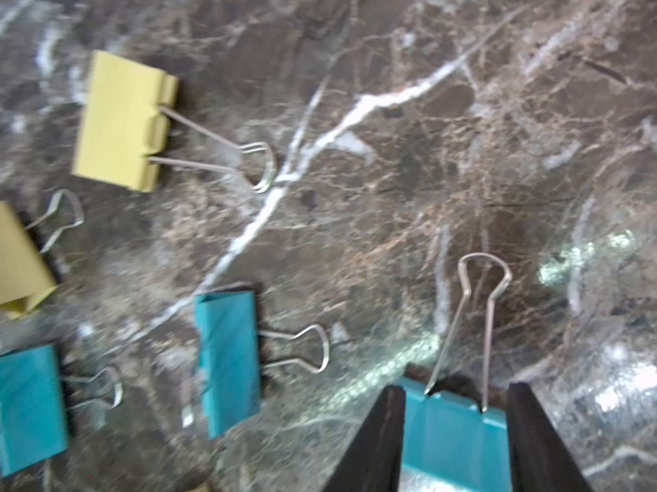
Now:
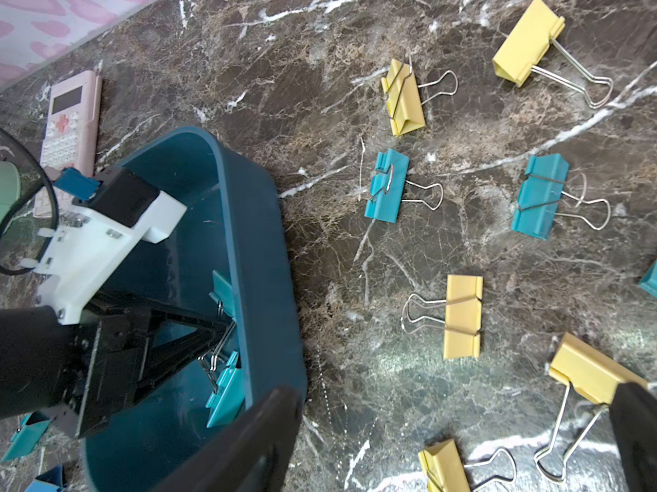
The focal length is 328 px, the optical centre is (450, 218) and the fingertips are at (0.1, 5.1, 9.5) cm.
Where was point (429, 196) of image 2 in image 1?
[104, 388]
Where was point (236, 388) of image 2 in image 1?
out of view
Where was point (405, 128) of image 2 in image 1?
[26, 303]
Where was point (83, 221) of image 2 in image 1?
out of view
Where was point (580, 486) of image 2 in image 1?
out of view
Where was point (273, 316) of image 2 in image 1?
out of view
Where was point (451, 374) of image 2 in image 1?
out of view
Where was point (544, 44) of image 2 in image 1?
[152, 118]
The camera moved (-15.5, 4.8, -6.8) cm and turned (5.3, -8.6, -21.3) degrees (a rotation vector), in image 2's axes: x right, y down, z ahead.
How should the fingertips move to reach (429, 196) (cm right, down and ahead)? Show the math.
Same point in image 1: (104, 388)
Lens distortion: small
Corrected for the turn = (104, 388) rotated by (-5.3, 8.6, 21.3) degrees = (149, 283)
Parallax in x = 149 - 429 = -280 px
Pixels from centre = 149 - 450 = -301 px
Depth = (focal length * move right - pixels from centre * move ahead) / parallax = (328 * (-15.5) - (-301) * (-6.8)) / (-280) = (-5084 - 2046.8) / (-280) = -7130.8 / (-280) = 25.5 cm
Right of the camera = (x - centre x) * depth / focal length = (429 - 450) * 25.5 / 328 = -1.6 cm
Down from the camera = (y - centre y) * depth / focal length = (196 - 218) * 25.5 / 328 = -1.7 cm
From the fingertips = (right, down, depth) - fingertips = (-1.6, -1.7, 25.5) - (0.1, 5.1, 9.5) = (-1.7, -6.8, 16.0) cm
Between the fingers? no
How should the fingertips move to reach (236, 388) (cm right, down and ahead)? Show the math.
Same point in image 1: out of view, so can't triangulate
Depth: about 27.2 cm
Right of the camera: about -17.8 cm
Down from the camera: about 13.2 cm
From the fingertips = (right, down, depth) - fingertips = (-17.8, 13.2, 27.2) - (0.1, 5.1, 9.5) = (-17.9, 8.1, 17.7) cm
Between the fingers? no
